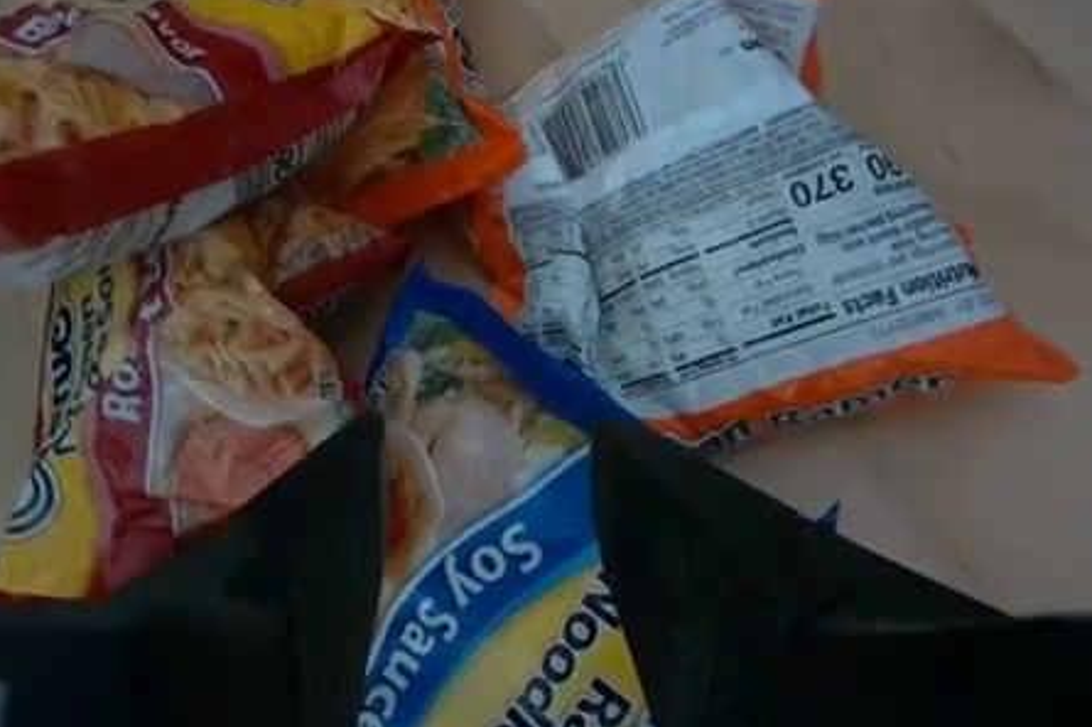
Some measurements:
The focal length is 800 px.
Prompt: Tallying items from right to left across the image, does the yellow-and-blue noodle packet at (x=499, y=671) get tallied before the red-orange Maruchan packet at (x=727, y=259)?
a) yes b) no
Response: b)

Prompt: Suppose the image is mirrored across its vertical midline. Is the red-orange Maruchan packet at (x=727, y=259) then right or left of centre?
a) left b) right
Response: a)

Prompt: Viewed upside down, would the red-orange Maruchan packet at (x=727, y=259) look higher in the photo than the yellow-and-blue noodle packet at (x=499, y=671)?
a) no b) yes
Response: a)

